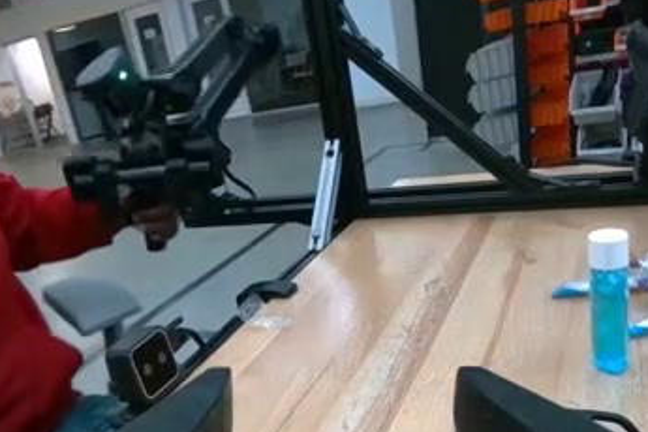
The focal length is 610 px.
- The blue bottle at (605, 239), relative to the gripper: left side or right side?
- Right.
- In the direction the gripper is pointing, how far off is the blue bottle at (605, 239)?
- 25.7cm.
